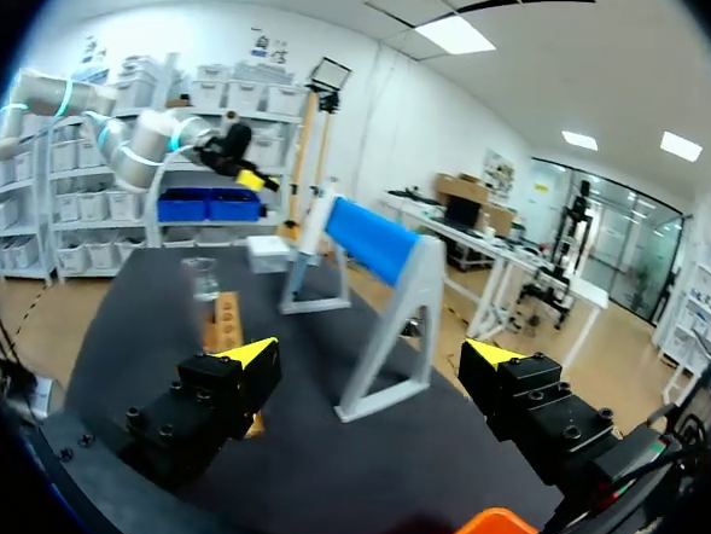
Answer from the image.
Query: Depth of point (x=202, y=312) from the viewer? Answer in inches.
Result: ~18.7 inches
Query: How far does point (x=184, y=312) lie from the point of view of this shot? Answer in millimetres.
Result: ~457 millimetres
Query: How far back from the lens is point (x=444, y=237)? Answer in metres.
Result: ~3.343 metres
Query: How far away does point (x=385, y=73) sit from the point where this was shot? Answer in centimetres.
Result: ~228.5 centimetres
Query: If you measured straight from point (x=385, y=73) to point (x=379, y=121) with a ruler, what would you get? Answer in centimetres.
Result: ~62.3 centimetres
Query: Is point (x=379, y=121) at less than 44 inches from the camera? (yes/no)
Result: no
